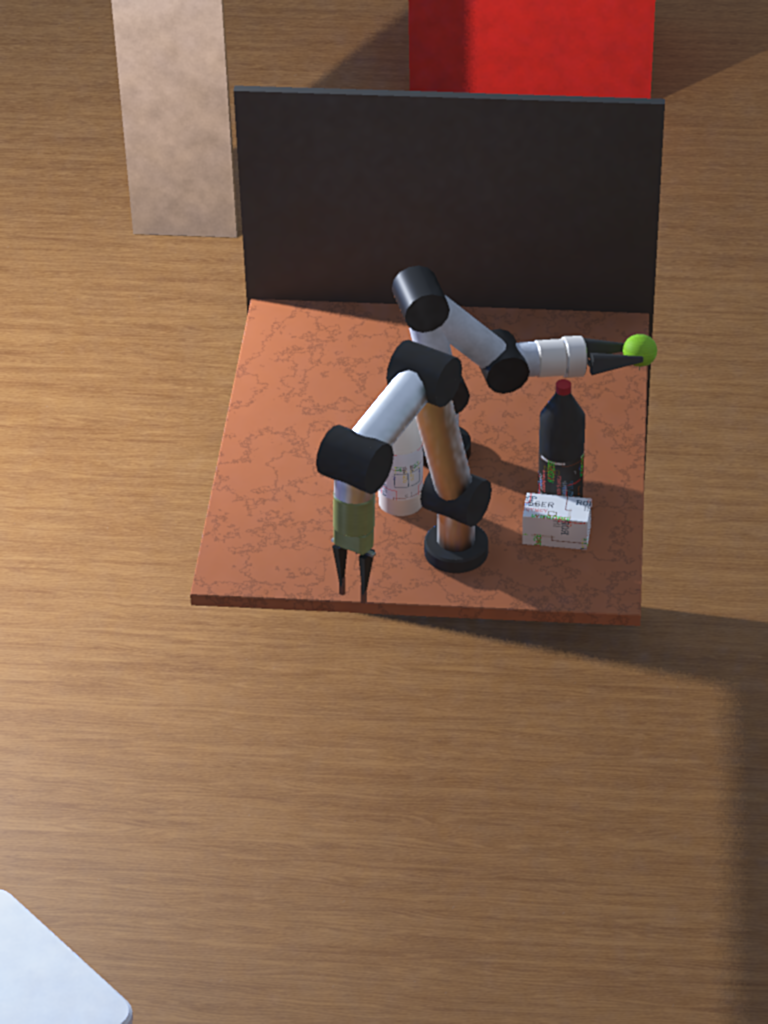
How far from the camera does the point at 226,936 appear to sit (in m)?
5.865

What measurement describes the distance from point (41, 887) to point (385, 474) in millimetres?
1517

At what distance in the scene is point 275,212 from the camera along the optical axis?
594.3cm

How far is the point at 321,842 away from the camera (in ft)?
19.883

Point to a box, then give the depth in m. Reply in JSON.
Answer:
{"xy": [556, 521], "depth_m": 5.421}

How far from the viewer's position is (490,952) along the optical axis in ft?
19.093

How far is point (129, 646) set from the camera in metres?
6.536

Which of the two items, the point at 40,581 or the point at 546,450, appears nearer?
the point at 546,450

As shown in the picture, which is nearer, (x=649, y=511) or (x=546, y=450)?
(x=546, y=450)

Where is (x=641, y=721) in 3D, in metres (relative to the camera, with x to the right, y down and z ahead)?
(0.576, 0.469, 6.320)

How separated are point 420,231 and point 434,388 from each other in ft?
3.335

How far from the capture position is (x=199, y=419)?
23.515 ft

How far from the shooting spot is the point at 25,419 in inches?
282.70

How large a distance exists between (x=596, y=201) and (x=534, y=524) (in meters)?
0.802

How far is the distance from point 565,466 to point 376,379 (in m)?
0.609

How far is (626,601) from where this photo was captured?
534.3 centimetres

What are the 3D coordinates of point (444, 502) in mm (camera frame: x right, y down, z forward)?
(114, -18, 5321)

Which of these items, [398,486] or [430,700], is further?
[430,700]
